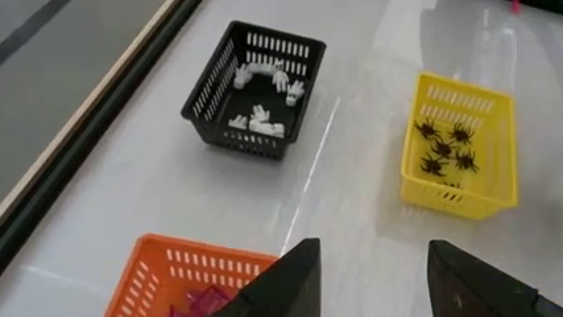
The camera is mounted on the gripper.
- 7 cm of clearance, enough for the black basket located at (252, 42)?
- No.
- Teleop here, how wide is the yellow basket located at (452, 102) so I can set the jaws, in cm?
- ~12.1 cm.
